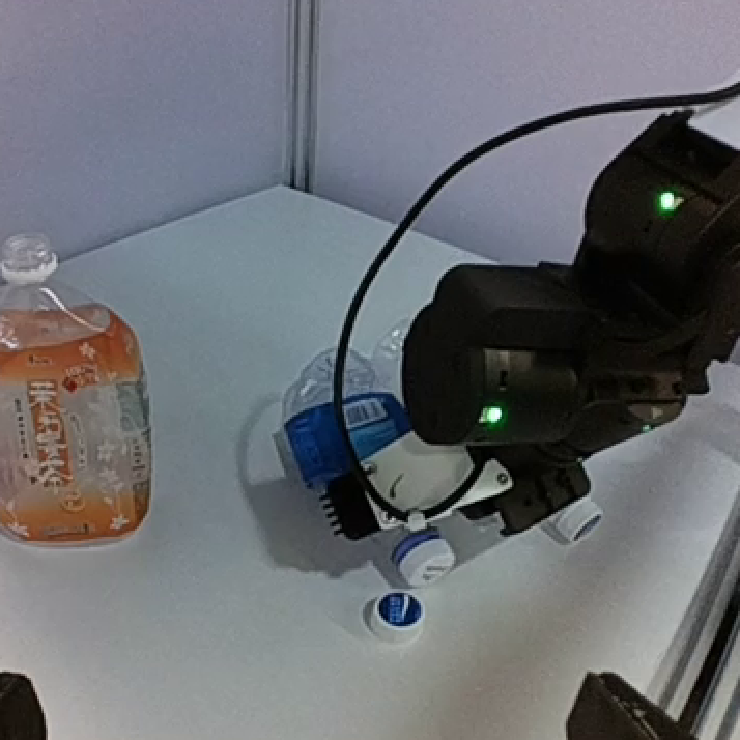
**After rotating the frame by 180°, which direction from the white cap at (421, 556), left or right, would you look to find the orange bottle at (48, 384)?**
right

**If the orange bottle at (48, 384) were moved to the opposite side of the gripper, would it then be to the left of the gripper from the camera's view?**
no

**With pixel rows counted downward from the top edge, which has the larger row number, the orange bottle at (48, 384) or the white cap at (421, 556)?**
the white cap

